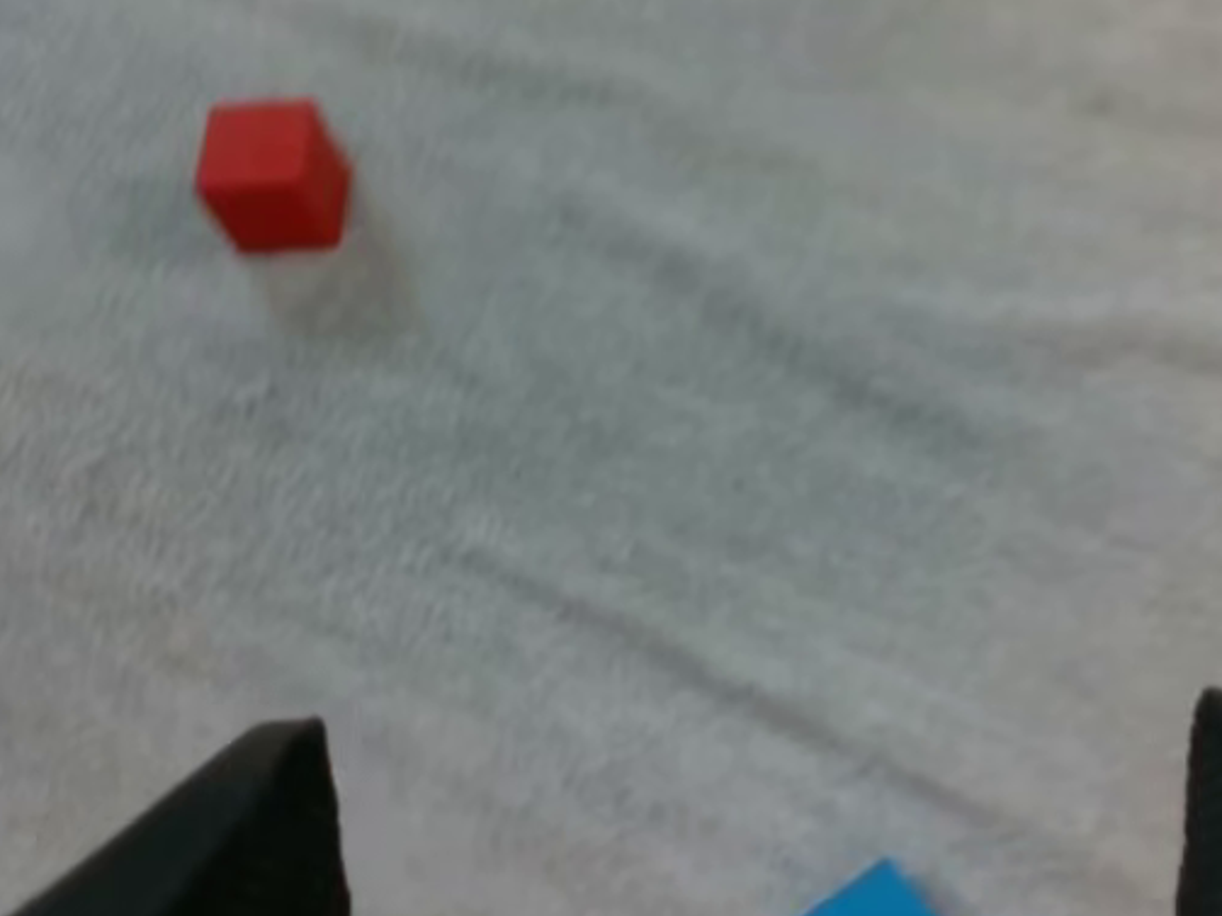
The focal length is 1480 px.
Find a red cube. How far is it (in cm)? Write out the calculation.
Location: (273, 178)
Edges: (195, 176), (351, 176)
Span in the image = 351 - 195 = 156 px
Physical span ≈ 5.8 cm
Distance = focal length · physical span / span in the image = 1480 · 5.8 / 156 = 55.0 cm
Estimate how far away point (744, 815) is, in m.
0.435
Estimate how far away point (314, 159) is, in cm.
54.0
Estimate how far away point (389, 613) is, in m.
0.481
